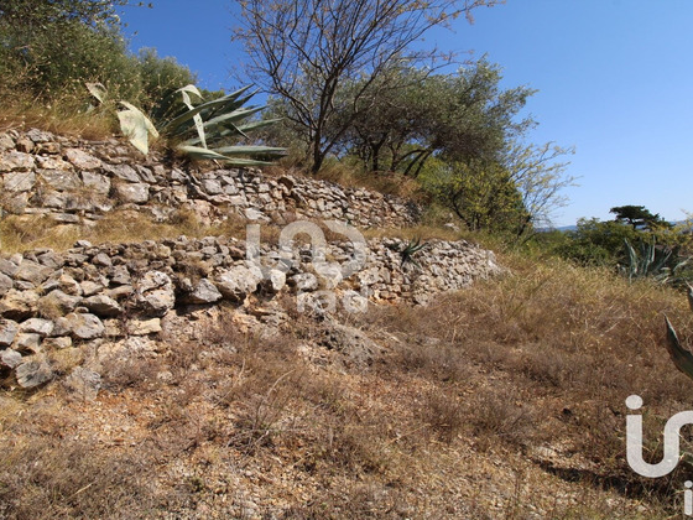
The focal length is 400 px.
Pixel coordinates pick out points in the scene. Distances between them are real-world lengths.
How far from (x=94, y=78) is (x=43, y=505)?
228 inches

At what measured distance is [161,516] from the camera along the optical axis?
184 centimetres

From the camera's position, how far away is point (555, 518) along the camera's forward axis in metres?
2.16

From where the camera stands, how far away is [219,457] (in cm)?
229

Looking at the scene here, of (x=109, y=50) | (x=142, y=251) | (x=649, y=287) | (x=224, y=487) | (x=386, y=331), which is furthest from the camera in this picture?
(x=649, y=287)

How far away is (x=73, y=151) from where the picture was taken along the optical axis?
4.56m

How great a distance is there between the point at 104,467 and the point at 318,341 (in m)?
2.36

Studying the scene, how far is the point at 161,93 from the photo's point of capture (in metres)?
6.84

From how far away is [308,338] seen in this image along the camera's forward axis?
4.12 meters

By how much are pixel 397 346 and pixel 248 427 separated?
7.21 feet

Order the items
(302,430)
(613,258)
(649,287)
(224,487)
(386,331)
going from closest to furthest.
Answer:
(224,487) → (302,430) → (386,331) → (649,287) → (613,258)

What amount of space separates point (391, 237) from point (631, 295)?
3929 millimetres

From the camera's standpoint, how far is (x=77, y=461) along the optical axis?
1942 millimetres

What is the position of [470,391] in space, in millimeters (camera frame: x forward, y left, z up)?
(3679, -1085, -1171)

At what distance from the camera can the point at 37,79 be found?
4.92 metres

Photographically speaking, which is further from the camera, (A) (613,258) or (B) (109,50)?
(A) (613,258)

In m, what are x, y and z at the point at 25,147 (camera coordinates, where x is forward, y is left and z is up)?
(4.10, 3.59, 1.25)

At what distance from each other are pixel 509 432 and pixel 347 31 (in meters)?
7.92

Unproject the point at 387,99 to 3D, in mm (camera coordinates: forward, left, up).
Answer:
(9797, -957, 3883)

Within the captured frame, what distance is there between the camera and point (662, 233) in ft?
34.5

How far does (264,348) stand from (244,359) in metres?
0.33

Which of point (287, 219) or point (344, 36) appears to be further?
point (344, 36)
